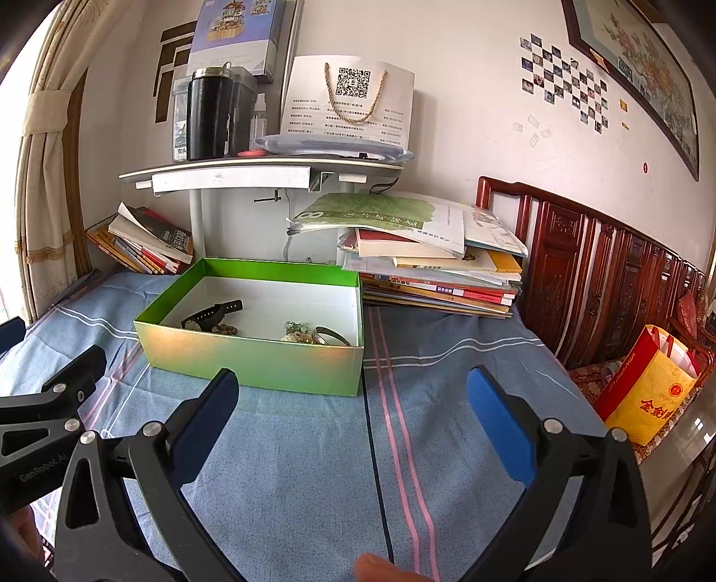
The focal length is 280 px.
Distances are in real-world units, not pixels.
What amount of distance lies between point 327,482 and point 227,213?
0.614 metres

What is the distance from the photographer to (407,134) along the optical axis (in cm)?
46.1

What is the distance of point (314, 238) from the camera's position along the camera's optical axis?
0.651 meters

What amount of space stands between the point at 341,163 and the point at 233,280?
26.4 centimetres

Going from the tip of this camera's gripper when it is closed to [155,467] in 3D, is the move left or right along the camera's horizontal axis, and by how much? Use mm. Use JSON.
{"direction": "left", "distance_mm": 51}

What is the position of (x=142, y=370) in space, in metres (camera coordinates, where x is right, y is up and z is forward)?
(-0.278, -0.105, 0.271)

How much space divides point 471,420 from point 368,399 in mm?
121

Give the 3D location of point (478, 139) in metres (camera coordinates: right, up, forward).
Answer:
(0.303, 0.372, 0.551)

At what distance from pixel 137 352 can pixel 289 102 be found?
489mm

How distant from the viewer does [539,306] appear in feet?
2.339

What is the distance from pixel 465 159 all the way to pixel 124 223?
0.791 meters

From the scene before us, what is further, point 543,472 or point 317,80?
point 317,80

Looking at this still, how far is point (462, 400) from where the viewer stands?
29.2cm

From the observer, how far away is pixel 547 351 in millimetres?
388

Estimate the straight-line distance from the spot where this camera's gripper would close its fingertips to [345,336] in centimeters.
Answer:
26.3

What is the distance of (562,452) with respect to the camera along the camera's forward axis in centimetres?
4.9

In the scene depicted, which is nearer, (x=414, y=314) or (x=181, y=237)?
(x=414, y=314)

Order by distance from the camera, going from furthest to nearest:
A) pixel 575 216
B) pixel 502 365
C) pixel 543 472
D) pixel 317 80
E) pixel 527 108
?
pixel 575 216, pixel 527 108, pixel 317 80, pixel 502 365, pixel 543 472

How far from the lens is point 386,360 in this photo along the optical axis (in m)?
0.353

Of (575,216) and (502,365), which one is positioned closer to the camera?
(502,365)

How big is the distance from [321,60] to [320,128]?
14.0 centimetres

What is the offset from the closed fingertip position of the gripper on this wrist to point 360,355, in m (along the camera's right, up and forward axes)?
(0.005, -0.026, 0.134)

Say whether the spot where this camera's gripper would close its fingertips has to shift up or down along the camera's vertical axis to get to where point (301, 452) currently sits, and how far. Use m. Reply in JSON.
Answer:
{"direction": "down", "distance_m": 0.115}

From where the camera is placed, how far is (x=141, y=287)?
0.445m

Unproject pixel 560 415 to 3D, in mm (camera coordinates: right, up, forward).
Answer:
(268, -162, 256)

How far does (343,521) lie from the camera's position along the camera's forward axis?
6.42 inches

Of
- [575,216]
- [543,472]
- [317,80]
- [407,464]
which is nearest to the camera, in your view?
[543,472]
